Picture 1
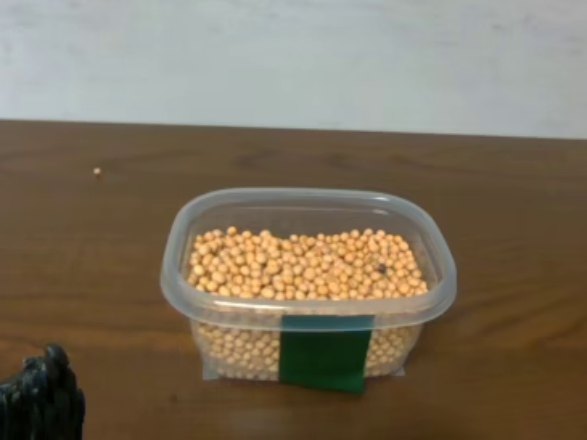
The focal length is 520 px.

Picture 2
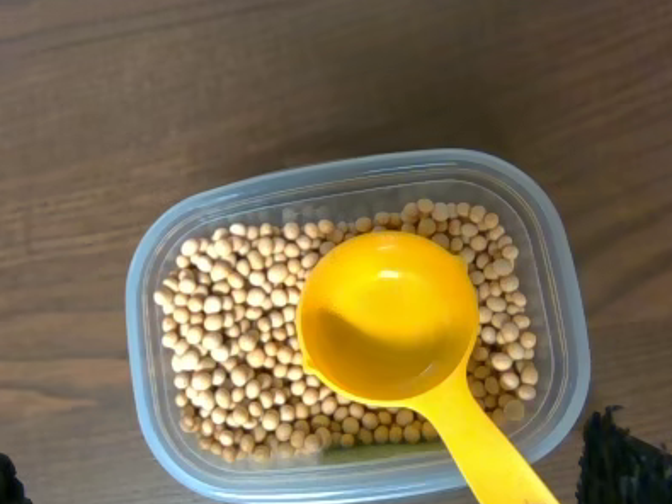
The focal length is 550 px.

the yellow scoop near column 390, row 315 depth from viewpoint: 0.21 m
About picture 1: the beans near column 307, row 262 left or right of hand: left
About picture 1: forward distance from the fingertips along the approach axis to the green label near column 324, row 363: 0.15 m
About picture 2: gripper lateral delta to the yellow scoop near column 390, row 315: 0.04 m right
